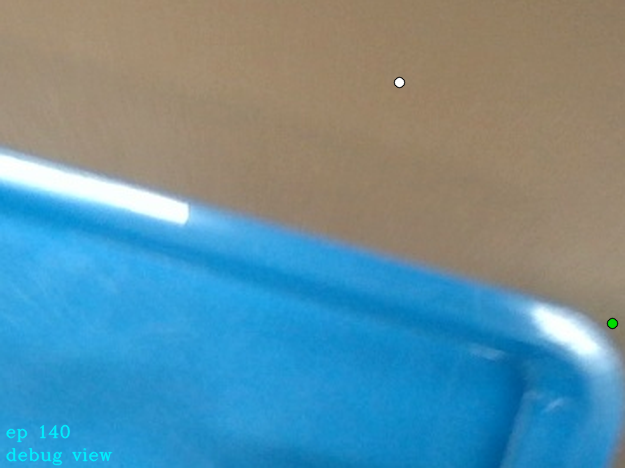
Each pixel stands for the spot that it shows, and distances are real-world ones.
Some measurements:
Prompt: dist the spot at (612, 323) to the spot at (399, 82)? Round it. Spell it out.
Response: thirteen centimetres

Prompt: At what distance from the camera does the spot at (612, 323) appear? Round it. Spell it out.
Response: twenty-seven centimetres

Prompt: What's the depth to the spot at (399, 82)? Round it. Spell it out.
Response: twenty-seven centimetres

